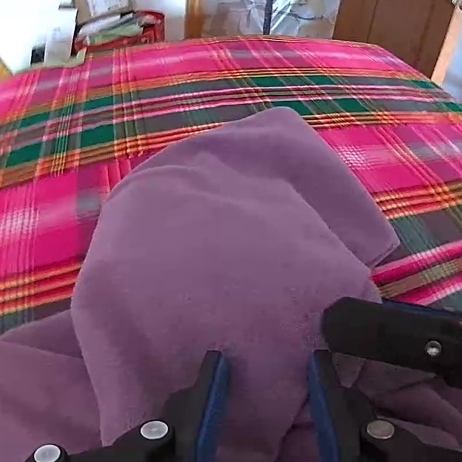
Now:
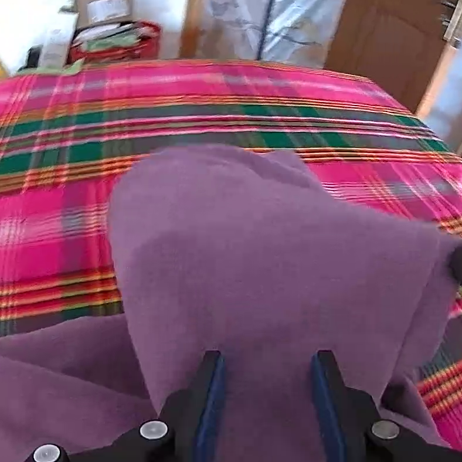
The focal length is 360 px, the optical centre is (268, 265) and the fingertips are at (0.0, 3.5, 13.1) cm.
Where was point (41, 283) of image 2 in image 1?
[57, 268]
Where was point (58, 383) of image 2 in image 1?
[75, 368]
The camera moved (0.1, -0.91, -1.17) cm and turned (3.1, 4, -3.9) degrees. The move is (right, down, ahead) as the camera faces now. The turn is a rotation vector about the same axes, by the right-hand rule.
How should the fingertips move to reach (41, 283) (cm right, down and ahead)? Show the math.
Match in image 1: (57, 268)
Lens distortion: too large to triangulate
Estimated depth ≈ 21.3 cm
Right of the camera ≈ -15.7 cm
Down from the camera ≈ 1.2 cm
Offset = (right, down, depth) − fingertips = (-15.7, 1.2, 21.3) − (0.0, 3.5, 13.1) = (-15.7, -2.3, 8.2) cm
Between the fingers? no
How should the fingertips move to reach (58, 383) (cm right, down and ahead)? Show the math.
Match in image 1: (75, 368)
Lens distortion: too large to triangulate
Estimated depth ≈ 13.8 cm
Right of the camera ≈ -9.6 cm
Down from the camera ≈ 5.4 cm
Offset = (right, down, depth) − fingertips = (-9.6, 5.4, 13.8) − (0.0, 3.5, 13.1) = (-9.6, 1.9, 0.7) cm
Between the fingers? no
